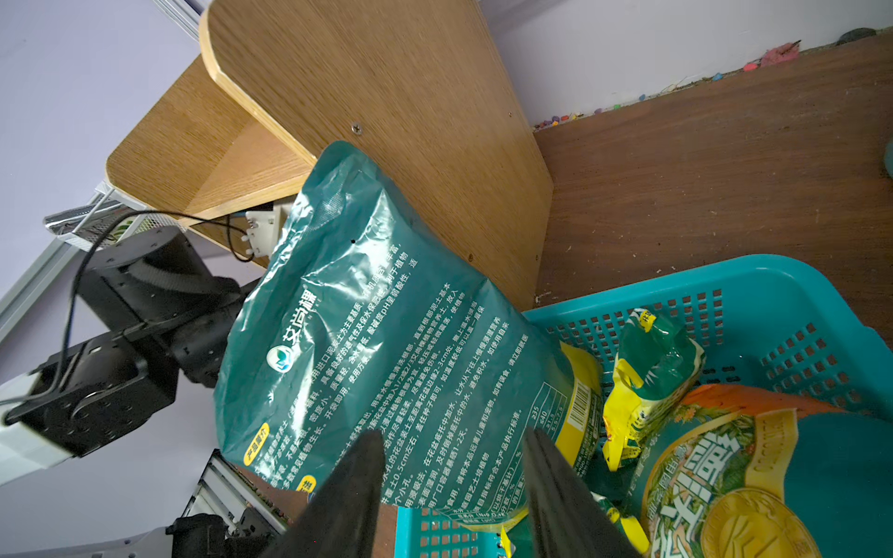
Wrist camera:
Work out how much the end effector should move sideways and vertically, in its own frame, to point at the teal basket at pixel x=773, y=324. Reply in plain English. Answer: To line the gripper up with the teal basket at pixel x=773, y=324 in its own frame, it should move 0.26 meters right and 0.06 meters down.
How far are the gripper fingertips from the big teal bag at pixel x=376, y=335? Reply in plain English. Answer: Distance from the claw tips to the big teal bag at pixel x=376, y=335 is estimated at 0.12 meters.
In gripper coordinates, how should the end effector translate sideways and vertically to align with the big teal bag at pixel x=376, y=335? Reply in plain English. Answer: To center the big teal bag at pixel x=376, y=335 on the tool axis, the gripper moves 0.05 meters left and 0.04 meters down.
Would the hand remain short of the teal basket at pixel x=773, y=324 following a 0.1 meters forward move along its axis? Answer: yes
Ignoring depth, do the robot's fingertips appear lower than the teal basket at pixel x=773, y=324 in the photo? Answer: Yes.
